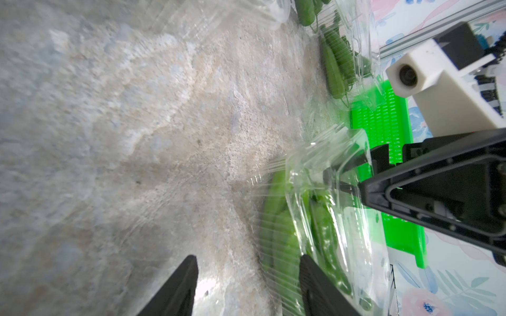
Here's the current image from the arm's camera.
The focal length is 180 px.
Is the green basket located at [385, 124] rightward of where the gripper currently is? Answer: Yes
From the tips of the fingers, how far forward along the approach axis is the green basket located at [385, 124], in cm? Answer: About 28.0 centimetres
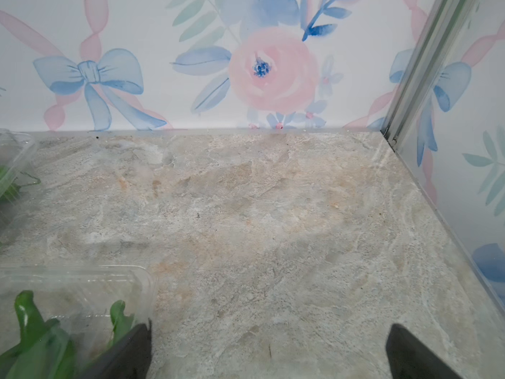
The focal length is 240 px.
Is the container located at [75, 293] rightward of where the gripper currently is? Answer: No
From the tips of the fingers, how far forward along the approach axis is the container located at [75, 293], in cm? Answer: About 10.4 centimetres
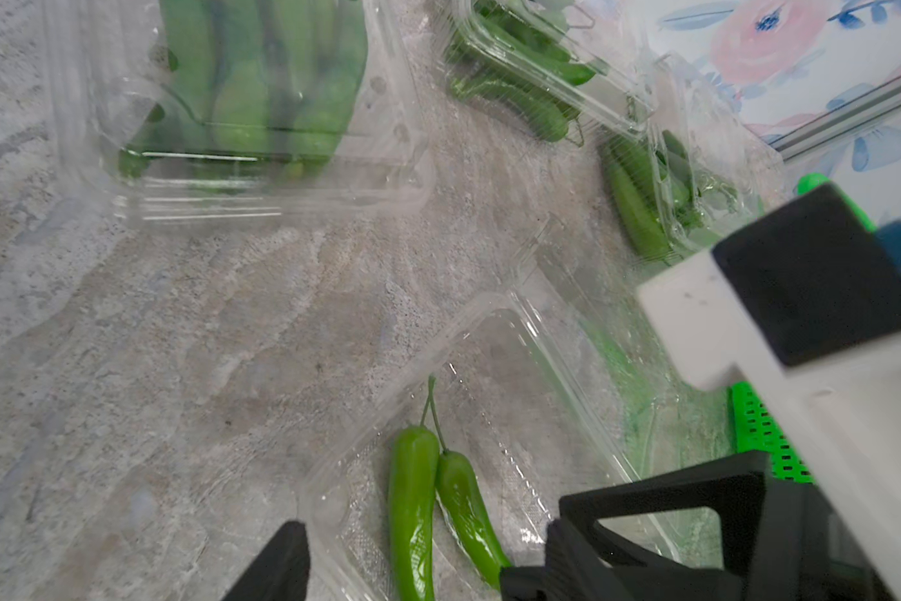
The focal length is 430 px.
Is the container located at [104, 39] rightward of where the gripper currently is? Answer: No
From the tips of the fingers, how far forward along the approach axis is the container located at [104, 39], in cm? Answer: About 15.8 centimetres
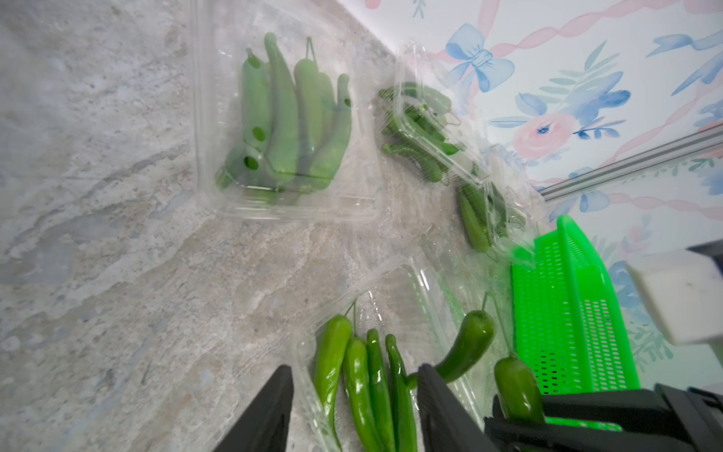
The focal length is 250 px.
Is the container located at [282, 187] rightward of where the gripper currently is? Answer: No
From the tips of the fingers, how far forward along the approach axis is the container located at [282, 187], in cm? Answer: About 11.9 centimetres
